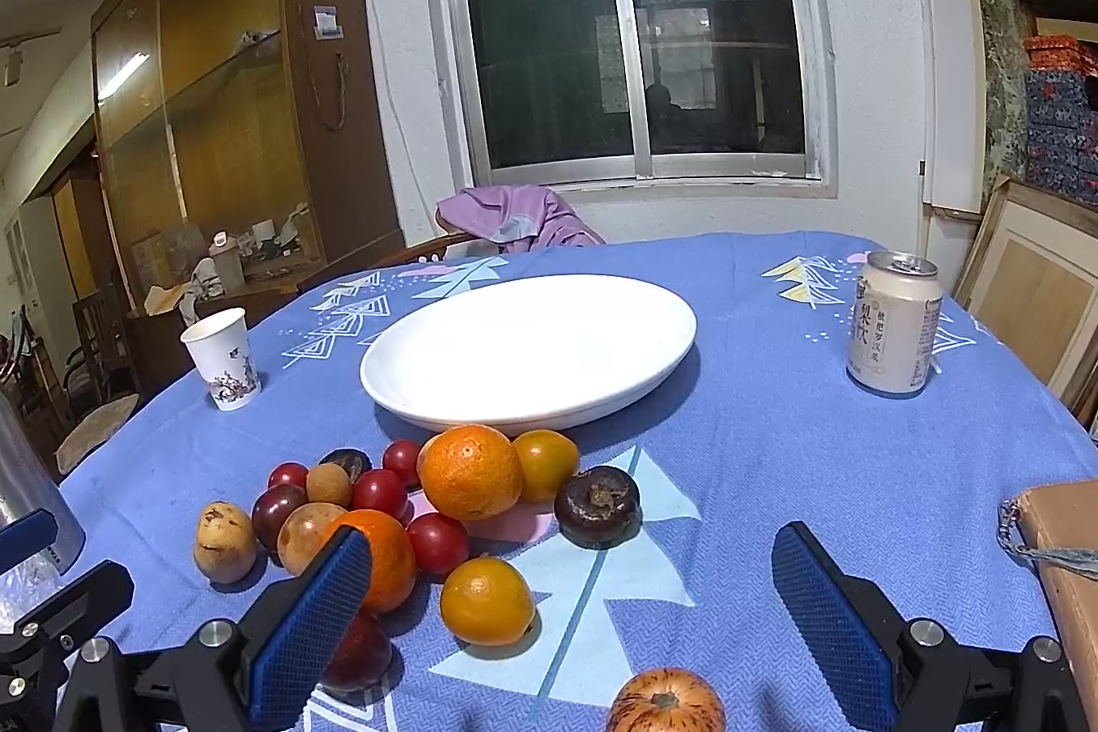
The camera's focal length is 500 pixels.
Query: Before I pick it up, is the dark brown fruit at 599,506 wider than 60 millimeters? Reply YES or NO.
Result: NO
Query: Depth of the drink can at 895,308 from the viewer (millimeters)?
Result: 272 millimeters
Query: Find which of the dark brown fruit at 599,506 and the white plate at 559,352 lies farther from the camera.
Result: the white plate
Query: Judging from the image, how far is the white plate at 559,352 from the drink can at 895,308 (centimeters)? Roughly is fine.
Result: 26 centimeters
